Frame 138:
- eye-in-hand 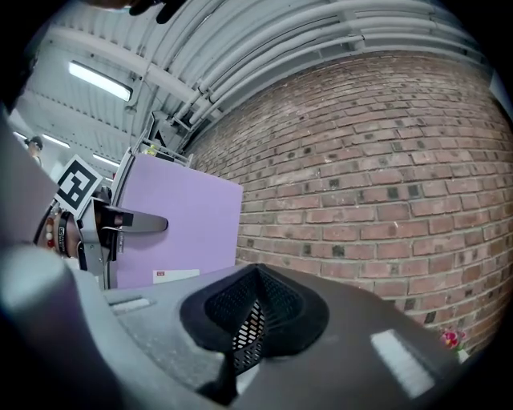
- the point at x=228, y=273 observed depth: 9.0 centimeters
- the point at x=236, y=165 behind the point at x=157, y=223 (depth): 63.1 centimeters
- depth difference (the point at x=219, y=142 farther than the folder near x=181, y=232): 89.2 centimeters
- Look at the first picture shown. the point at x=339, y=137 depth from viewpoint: 42.3 centimeters
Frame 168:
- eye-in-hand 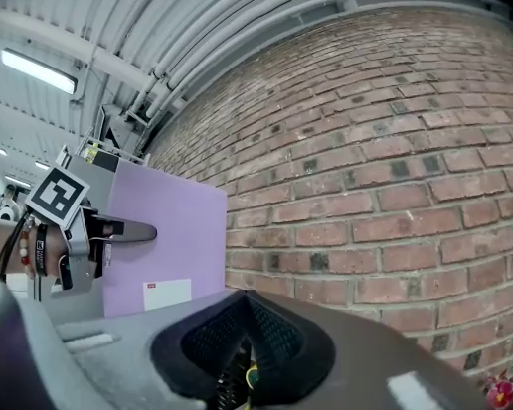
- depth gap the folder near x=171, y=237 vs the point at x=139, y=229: 5.5 centimeters
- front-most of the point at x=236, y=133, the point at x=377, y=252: the point at x=377, y=252
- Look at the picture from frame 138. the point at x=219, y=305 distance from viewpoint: 6.0 centimeters
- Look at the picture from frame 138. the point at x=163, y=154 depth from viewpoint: 64.0 centimeters
